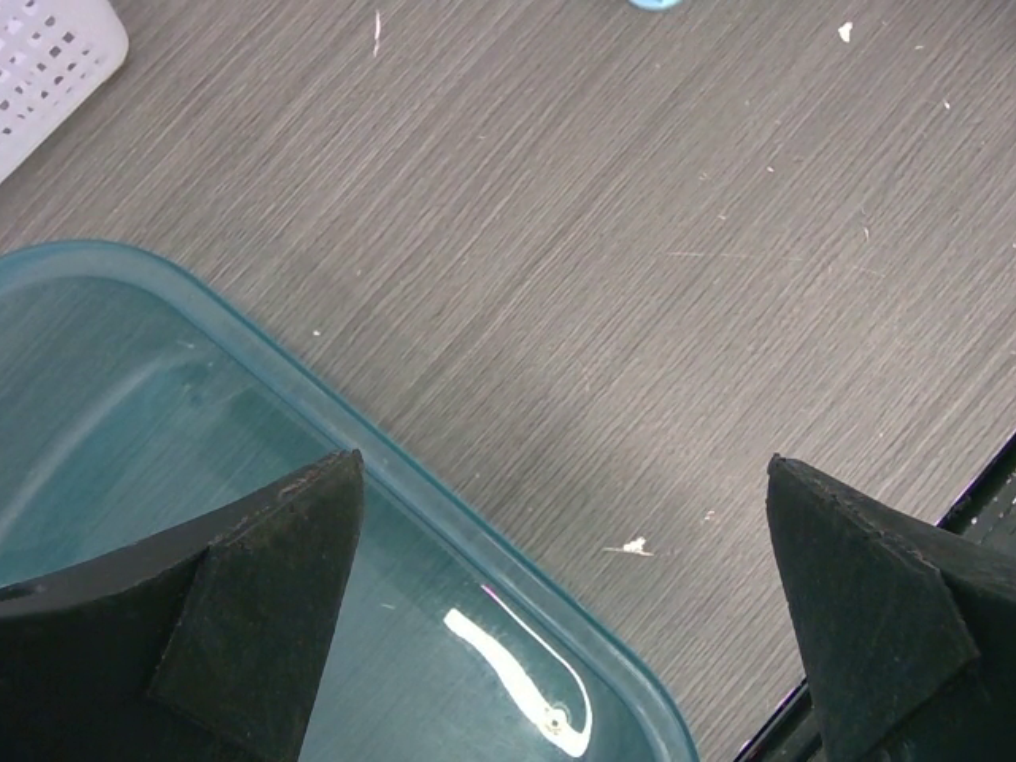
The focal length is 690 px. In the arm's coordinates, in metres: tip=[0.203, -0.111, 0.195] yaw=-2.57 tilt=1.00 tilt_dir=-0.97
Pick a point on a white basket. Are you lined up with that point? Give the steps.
White basket: at (7, 59)
Spot straight below the gripper: (586, 471)
Gap right in the image: about -0.252 m
Gap up in the image: about 0.180 m
Image right, in the arm's axes = (cos(yaw), sin(yaw)) = (cos(-2.57), sin(-2.57)) = (-0.841, -0.541)
Image up, in the arm's axes = (-sin(yaw), cos(yaw)) = (0.541, -0.841)
Move = gap right * image right + gap up * image up = -0.252 * (-0.841, -0.541) + 0.180 * (0.541, -0.841) = (0.309, -0.015) m
Target = tip + move = (0.203, -0.111) + (0.309, -0.015) = (0.512, -0.126) m
Distance to move = sqrt(0.309^2 + (-0.015)^2) = 0.309 m
Lined up (within 0.02 m)? 0.309 >= 0.02, so no
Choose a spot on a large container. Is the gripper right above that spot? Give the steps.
Large container: at (110, 408)
Spot straight below the gripper: (586, 471)
Gap right in the image: about -0.237 m
Gap up in the image: about 0.031 m
Image right, in the arm's axes = (cos(yaw), sin(yaw)) = (cos(-2.57), sin(-2.57)) = (-0.841, -0.541)
Image up, in the arm's axes = (-sin(yaw), cos(yaw)) = (0.541, -0.841)
Move = gap right * image right + gap up * image up = -0.237 * (-0.841, -0.541) + 0.031 * (0.541, -0.841) = (0.216, 0.102) m
Target = tip + move = (0.203, -0.111) + (0.216, 0.102) = (0.419, -0.009) m
Distance to move = sqrt(0.216^2 + 0.102^2) = 0.239 m
Lined up (within 0.02 m)? 0.239 >= 0.02, so no
